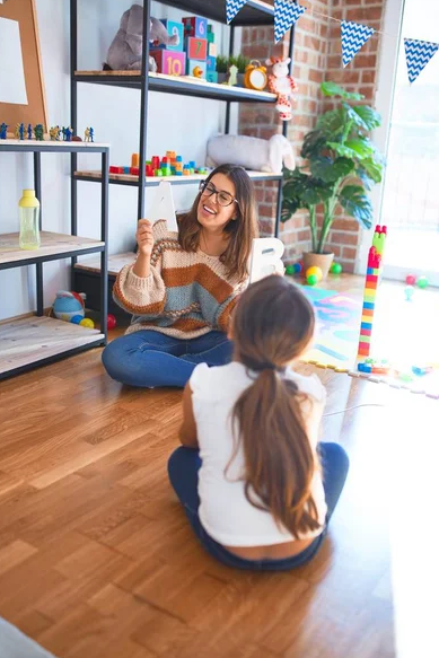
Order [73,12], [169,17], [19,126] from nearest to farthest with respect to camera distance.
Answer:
[19,126], [73,12], [169,17]

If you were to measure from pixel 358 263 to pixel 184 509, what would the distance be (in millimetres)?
3245

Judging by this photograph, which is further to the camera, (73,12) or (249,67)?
(249,67)

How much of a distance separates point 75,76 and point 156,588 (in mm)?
2239

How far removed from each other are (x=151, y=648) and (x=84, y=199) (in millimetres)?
2314

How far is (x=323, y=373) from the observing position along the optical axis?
106 inches

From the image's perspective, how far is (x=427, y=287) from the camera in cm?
437

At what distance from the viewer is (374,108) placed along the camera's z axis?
14.3ft

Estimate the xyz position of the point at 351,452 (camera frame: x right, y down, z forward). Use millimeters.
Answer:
(384, 358, 2024)

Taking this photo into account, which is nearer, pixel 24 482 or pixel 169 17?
pixel 24 482

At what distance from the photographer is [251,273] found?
240 cm

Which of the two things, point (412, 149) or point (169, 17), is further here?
point (412, 149)

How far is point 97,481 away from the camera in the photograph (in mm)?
1751

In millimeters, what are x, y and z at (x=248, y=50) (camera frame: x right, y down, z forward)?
(171, -1628, 4067)

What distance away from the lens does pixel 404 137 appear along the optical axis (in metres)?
4.45

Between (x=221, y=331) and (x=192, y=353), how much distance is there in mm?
134

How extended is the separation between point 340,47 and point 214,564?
3729 millimetres

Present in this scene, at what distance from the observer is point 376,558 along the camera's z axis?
1.52 meters

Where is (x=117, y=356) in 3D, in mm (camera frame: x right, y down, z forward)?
(-340, 91, 2325)

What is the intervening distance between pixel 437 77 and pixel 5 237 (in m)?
2.94

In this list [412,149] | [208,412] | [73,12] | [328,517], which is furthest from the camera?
[412,149]

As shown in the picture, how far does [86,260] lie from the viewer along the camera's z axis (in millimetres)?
3257

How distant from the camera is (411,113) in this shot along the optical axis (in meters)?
4.38
